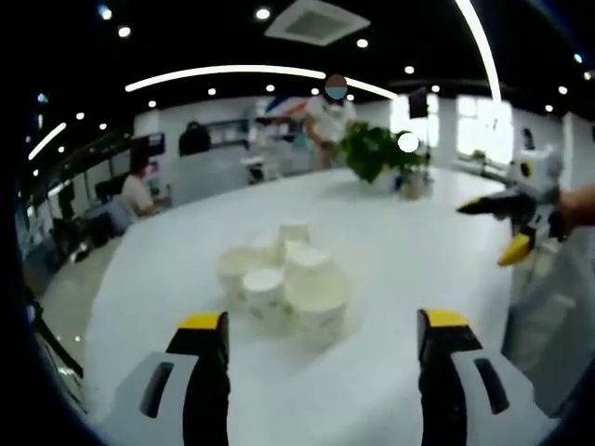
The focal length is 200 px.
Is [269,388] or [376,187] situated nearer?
[269,388]

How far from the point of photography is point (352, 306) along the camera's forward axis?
0.920 feet

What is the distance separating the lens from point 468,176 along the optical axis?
4.388 feet

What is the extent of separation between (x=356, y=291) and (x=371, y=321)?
0.068 m

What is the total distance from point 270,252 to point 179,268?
9.80 inches

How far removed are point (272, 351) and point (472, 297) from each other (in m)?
0.329

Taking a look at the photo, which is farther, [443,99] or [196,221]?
[443,99]

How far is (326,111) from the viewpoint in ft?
4.587

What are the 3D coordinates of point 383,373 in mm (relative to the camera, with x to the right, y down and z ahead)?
(76, 166, 174)

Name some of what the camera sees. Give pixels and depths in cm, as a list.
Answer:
- round white table (390, 269): 35.2 cm
- green potted plant (376, 153): 67.8 cm

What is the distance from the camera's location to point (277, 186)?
103.9 cm

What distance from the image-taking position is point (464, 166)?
2.471m

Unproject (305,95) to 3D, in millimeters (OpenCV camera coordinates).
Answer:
(-362, -3917, 4863)

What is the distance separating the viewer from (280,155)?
265.8 centimetres

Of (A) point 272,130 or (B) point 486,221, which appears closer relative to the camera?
(B) point 486,221

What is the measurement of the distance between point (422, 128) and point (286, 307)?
547.8 cm

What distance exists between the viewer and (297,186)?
1.015 meters

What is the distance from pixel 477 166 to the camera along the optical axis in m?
2.205
